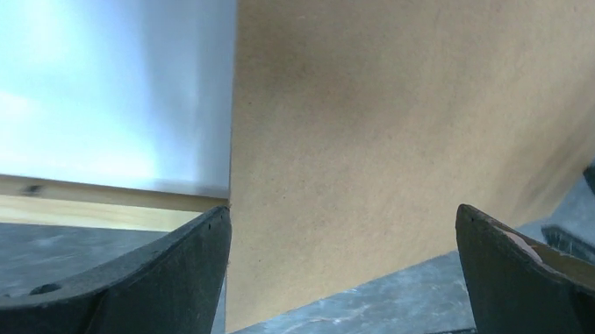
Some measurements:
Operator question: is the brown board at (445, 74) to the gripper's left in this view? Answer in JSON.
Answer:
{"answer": false}
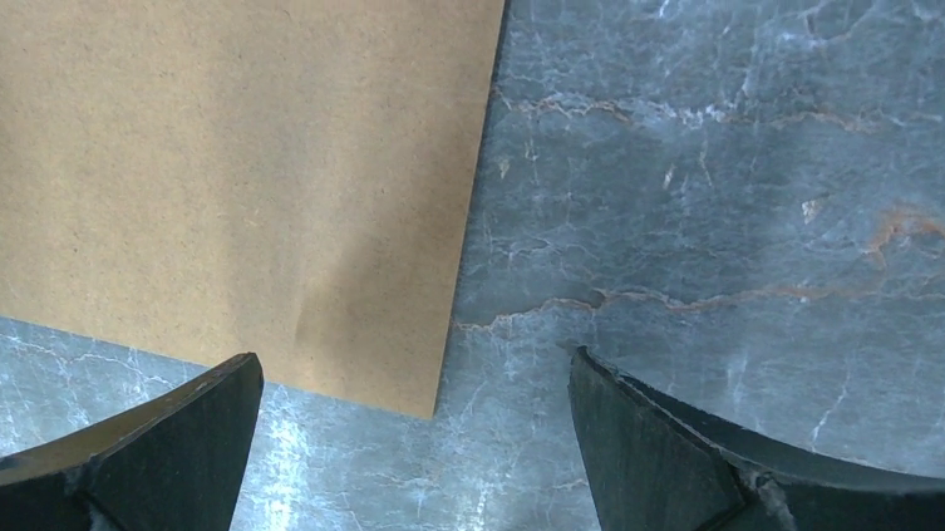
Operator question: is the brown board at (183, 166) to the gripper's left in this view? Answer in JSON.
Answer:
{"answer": true}
